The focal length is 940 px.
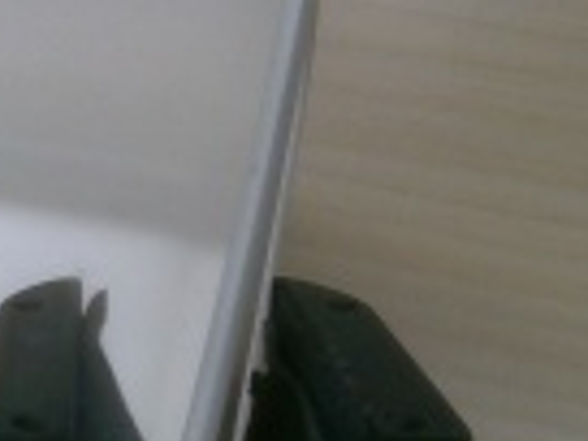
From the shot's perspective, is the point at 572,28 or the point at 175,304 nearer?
the point at 175,304

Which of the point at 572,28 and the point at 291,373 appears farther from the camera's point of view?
the point at 572,28

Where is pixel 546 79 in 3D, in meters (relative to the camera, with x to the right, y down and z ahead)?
(0.066, -0.037, 0.277)

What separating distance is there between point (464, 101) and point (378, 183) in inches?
1.40

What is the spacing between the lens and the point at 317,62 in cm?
27.8

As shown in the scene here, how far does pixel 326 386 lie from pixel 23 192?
18.2cm

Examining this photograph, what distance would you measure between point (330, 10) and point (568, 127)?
0.241 ft

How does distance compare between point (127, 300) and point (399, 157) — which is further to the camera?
point (399, 157)

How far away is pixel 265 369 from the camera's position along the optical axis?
96 millimetres

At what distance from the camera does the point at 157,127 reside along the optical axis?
241 mm

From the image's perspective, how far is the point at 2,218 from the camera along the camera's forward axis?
24.7cm

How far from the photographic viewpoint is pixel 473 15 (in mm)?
289

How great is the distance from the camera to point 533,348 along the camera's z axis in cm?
23.5

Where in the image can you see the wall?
[257,188]

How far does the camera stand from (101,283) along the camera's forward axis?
9.45 inches

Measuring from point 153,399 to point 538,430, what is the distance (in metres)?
0.088

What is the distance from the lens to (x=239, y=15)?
0.217m

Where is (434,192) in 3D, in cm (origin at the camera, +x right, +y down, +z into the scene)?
(3.4, -0.7, 25.7)
